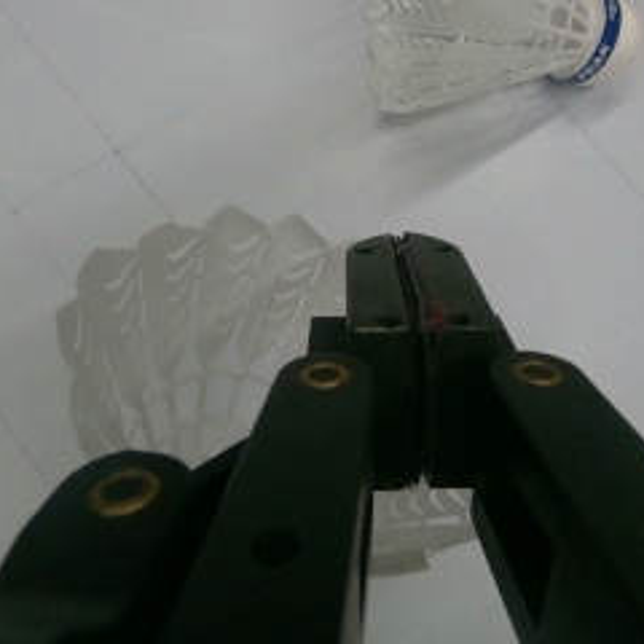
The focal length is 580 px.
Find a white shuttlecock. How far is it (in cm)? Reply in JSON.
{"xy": [457, 46], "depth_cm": 14.0}
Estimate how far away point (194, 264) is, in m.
0.15
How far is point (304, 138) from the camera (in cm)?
17.0
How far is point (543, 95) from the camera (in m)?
0.19
